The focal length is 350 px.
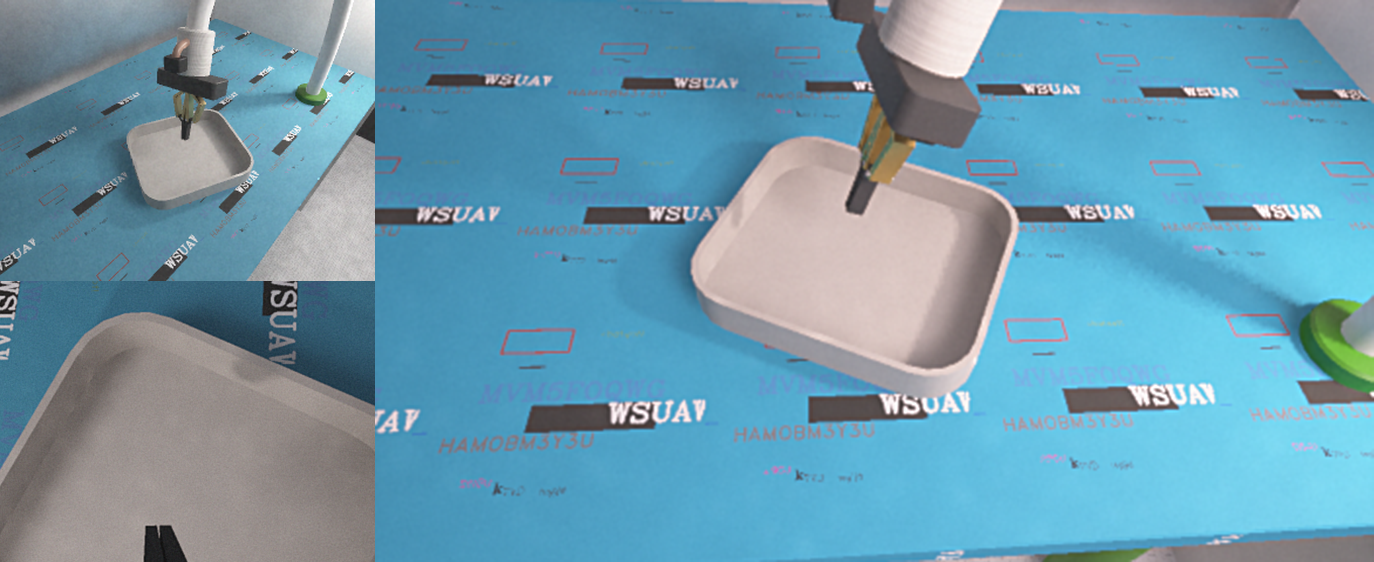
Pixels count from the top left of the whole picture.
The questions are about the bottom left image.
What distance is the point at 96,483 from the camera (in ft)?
0.773

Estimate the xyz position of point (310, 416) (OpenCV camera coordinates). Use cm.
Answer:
(7.8, -0.2, 24.6)

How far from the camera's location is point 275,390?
23.8 cm

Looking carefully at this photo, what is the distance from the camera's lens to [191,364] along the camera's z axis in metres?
0.258

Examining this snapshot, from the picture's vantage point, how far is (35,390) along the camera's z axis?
10.18 inches

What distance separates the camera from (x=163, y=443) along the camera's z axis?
0.796 feet

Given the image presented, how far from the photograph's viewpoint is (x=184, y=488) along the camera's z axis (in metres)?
0.234

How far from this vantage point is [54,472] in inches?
9.37

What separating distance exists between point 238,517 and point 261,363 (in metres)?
0.096

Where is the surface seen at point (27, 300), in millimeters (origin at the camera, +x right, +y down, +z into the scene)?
(-128, -97, 279)

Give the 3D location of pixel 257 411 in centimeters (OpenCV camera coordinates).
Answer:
(4.6, -0.6, 24.8)

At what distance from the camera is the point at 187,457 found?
0.240 m

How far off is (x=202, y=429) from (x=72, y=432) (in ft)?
0.304

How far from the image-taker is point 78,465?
23.9cm
